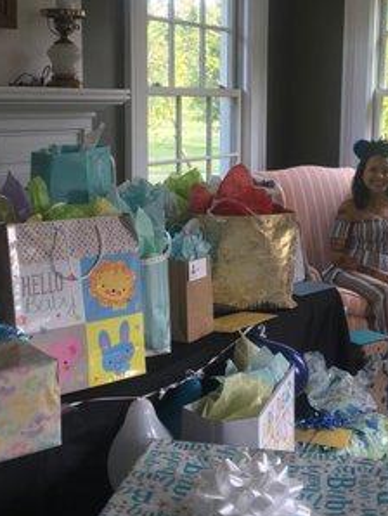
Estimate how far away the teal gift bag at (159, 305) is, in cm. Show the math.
Edge pixels: (156, 255), (159, 354)
True span ~ 23.2 cm
Apparent span = sqrt((159 - 156)**2 + (354 - 255)**2) = 99 px
Focal length ~ 740 px
Distance = focal length * true span / apparent span = 740 * 23.2 / 99 = 173.4 cm
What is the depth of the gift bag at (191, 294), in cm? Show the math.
Edge pixels: (189, 260), (192, 342)
True span ~ 20.6 cm
Apparent span = sqrt((192 - 189)**2 + (342 - 260)**2) = 82 px
Distance = focal length * true span / apparent span = 740 * 20.6 / 82 = 185.9 cm
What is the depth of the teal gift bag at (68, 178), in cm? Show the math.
Edge pixels: (30, 173), (115, 173)
True span ~ 20.4 cm
Apparent span = 115 - 30 = 85 px
Distance = focal length * true span / apparent span = 740 * 20.4 / 85 = 177.6 cm
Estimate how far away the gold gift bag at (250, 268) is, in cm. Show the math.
Edge pixels: (250, 215), (250, 310)
True span ~ 26.6 cm
Apparent span = 310 - 215 = 95 px
Distance = focal length * true span / apparent span = 740 * 26.6 / 95 = 207.2 cm
